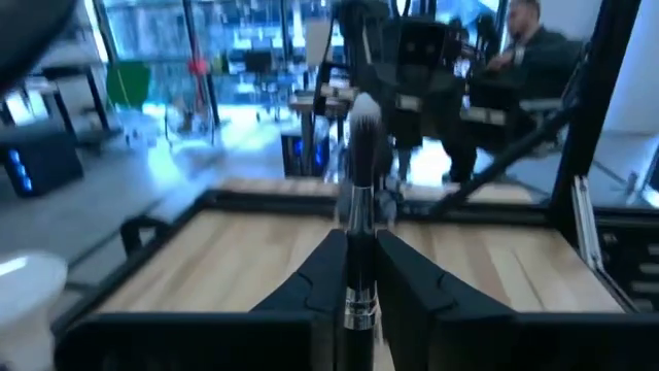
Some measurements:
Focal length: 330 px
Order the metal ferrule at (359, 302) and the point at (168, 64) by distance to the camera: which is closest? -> metal ferrule at (359, 302)
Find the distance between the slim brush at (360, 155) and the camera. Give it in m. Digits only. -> 0.099
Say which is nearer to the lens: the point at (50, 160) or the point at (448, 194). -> point at (448, 194)
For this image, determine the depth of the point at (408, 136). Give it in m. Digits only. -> 0.307
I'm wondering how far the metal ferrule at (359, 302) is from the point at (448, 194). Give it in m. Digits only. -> 0.584
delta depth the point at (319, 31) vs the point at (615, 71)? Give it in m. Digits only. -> 1.497
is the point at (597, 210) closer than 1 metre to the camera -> Yes
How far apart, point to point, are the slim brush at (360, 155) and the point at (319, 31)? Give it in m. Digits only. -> 2.112
